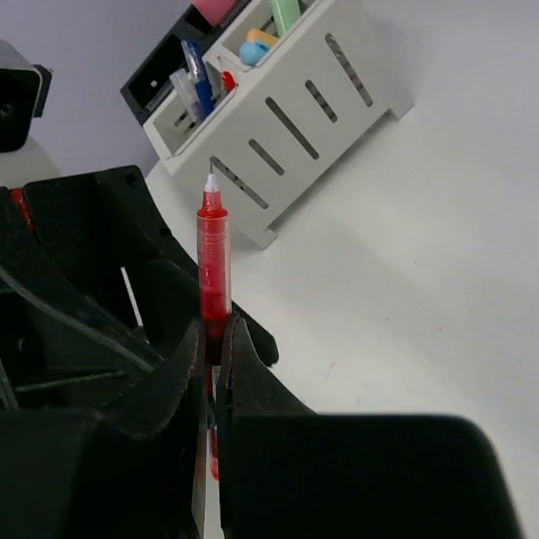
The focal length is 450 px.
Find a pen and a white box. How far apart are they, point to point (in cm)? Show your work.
Pen: pixel (214, 235), depth ≈ 12.8 cm
White box: pixel (298, 107), depth ≈ 35.4 cm
Difference across the image ≈ 13.4 cm
Depth difference = 35.4 - 12.8 = 22.6 cm
Total distance = sqrt(difference across the image^2 + depth difference^2) = sqrt(13.4^2 + 22.6^2) = 26.3 cm
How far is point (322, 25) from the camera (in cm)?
32.1
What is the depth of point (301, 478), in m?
0.03
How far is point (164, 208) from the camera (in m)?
0.58
